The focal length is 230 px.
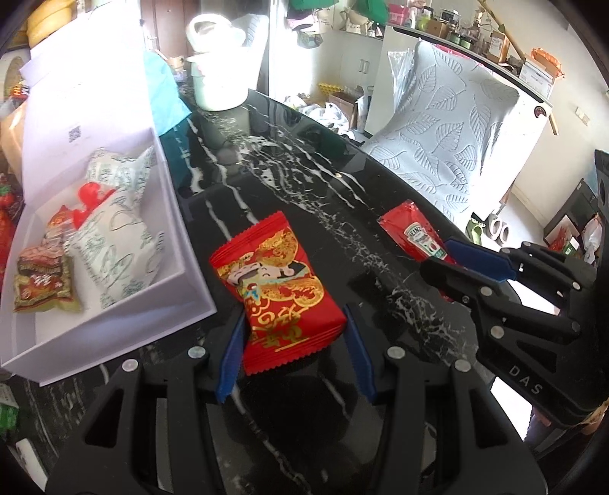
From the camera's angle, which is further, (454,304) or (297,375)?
(454,304)

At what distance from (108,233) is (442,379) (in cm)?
20.6

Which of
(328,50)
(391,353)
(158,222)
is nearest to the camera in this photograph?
(391,353)

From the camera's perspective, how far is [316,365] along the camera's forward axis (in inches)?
5.52

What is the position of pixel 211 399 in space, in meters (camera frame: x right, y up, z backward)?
(-0.028, -0.052, -0.062)

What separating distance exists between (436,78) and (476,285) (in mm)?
896

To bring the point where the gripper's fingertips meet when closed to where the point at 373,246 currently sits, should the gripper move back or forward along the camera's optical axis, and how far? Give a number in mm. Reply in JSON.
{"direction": "forward", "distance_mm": 69}

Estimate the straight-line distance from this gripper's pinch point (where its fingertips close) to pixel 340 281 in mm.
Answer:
59

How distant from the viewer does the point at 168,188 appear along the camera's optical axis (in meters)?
0.16

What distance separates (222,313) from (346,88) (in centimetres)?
229.2

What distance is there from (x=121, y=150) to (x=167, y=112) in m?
0.14

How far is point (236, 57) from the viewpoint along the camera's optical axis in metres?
0.28

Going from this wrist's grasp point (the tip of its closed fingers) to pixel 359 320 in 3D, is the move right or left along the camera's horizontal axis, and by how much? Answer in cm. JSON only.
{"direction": "right", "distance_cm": 2.9}

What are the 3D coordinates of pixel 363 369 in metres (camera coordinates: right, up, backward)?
(0.024, -0.046, -0.074)

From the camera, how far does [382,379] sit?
0.07 m

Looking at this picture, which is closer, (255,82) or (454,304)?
(454,304)

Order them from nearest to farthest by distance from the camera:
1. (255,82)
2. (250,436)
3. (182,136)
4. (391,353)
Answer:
(391,353) → (250,436) → (182,136) → (255,82)

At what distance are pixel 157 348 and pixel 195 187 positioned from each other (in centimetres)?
17.0

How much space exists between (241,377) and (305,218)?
14.5cm

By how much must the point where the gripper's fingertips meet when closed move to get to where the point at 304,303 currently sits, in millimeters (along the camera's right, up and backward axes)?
(4, 7, 25)

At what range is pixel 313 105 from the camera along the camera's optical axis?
186.5 cm

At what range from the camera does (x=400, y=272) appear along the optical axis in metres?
0.18

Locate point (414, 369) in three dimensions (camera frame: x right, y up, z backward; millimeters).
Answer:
(40, -42, -63)

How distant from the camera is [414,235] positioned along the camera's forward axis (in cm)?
14.7

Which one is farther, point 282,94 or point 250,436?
point 282,94

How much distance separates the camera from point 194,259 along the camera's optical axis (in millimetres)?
181

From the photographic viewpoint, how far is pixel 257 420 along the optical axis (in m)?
0.12
